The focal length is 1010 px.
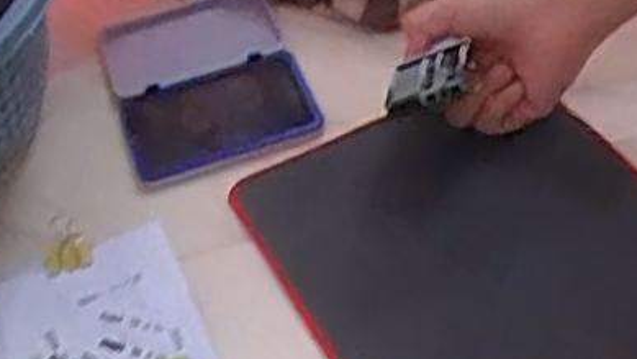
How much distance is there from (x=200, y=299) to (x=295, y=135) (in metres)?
0.136

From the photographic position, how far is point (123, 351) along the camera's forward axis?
0.539m

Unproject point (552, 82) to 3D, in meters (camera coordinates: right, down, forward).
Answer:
(0.135, -0.055, 0.591)

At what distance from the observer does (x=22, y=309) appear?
1.854 feet

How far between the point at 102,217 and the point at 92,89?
121 millimetres

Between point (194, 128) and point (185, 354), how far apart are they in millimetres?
179

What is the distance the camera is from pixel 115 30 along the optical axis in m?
0.722

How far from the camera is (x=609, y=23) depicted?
1.862ft

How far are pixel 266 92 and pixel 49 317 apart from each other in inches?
8.26

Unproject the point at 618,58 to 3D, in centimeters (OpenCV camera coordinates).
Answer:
(18.7, -7.6, 64.5)

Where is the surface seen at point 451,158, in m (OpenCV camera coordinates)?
(0.077, -0.012, 0.596)

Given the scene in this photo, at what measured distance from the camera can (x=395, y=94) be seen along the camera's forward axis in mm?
578

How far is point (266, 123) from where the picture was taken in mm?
662

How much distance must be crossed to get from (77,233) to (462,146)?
0.235 metres

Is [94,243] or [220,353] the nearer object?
[220,353]

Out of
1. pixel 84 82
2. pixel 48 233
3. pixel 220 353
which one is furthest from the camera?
pixel 84 82

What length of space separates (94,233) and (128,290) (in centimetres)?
5.3

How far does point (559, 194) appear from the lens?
576 millimetres

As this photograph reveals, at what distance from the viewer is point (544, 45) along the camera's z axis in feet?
1.903

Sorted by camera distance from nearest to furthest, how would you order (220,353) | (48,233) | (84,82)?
(220,353) < (48,233) < (84,82)

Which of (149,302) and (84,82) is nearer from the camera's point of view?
(149,302)

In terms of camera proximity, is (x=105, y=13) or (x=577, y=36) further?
(x=105, y=13)

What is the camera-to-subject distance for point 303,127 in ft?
2.115
